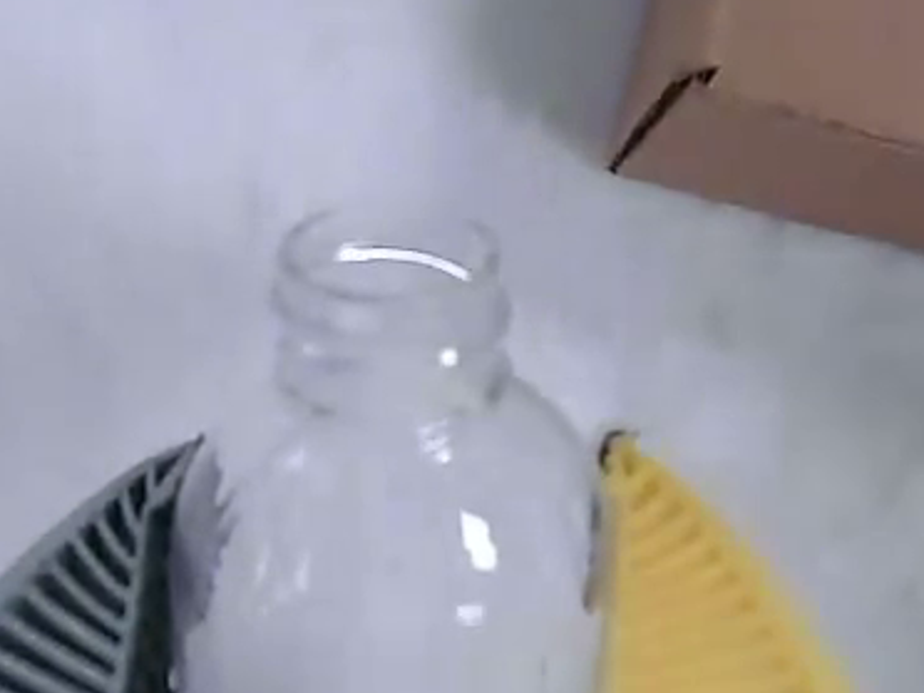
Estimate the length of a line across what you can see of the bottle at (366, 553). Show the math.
Real size ≈ 4.2 cm
Edge pixels: (175, 553), (592, 553)
Size in pixels = 592 - 175 = 417 px
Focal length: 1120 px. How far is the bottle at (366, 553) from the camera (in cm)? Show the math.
Depth = focal length * real size / size in pixels = 1120 * 4.2 / 417 = 11.3 cm
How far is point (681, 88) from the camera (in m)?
0.166
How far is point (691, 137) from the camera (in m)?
0.179
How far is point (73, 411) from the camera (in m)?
0.201
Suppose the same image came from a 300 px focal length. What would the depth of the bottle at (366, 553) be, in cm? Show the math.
Depth = focal length * real size / size in pixels = 300 * 4.2 / 417 = 3.0 cm
